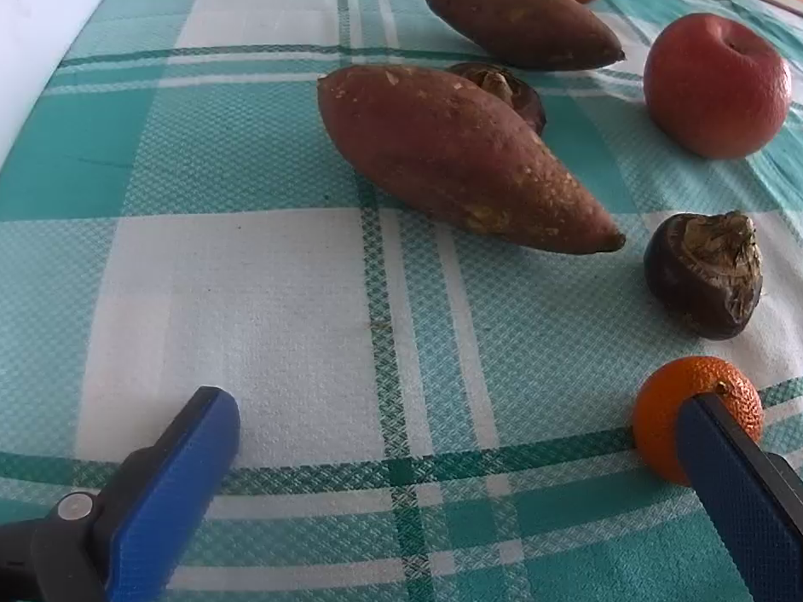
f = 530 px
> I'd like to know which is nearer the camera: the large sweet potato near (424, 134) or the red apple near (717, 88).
the large sweet potato
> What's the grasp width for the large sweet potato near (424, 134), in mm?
37mm
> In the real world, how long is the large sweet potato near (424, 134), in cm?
9.8cm
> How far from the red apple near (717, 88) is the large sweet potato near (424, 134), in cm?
12.5cm
